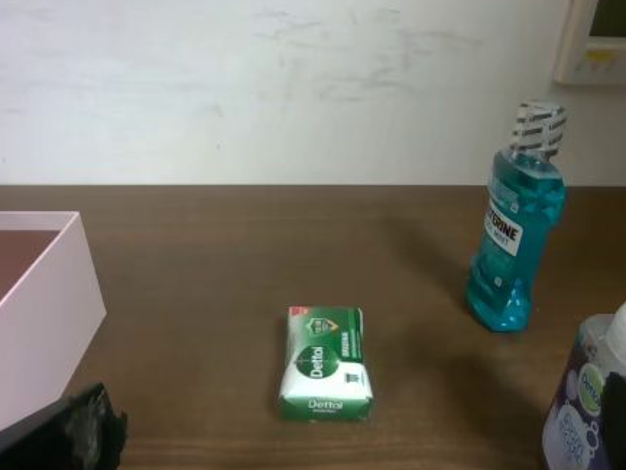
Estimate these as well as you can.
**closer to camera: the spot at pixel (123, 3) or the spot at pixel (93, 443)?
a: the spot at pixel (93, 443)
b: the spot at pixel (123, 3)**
a

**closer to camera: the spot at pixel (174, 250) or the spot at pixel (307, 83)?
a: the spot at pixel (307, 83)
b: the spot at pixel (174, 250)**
b

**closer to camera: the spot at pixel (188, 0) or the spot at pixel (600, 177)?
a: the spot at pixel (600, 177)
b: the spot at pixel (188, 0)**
b

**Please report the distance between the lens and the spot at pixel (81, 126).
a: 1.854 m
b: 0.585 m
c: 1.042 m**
b

